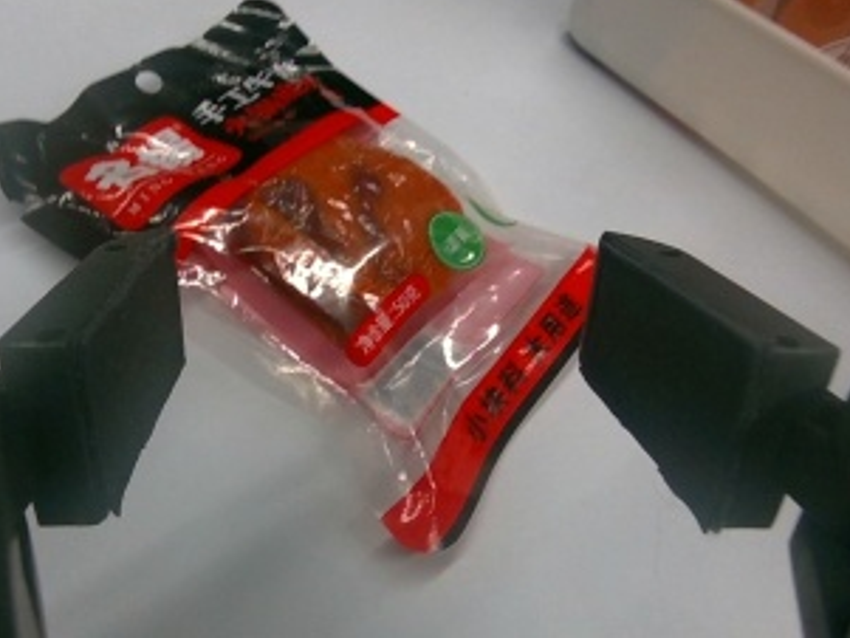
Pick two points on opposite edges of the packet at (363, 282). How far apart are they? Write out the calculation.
Physical size: about 15.2 cm
Endpoints: (121, 74), (522, 418)
Size in pixels = sqrt((522 - 121)^2 + (418 - 74)^2) = 528 px
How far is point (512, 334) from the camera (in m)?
0.161
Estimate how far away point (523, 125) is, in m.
0.234
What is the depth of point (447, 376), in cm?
15.1
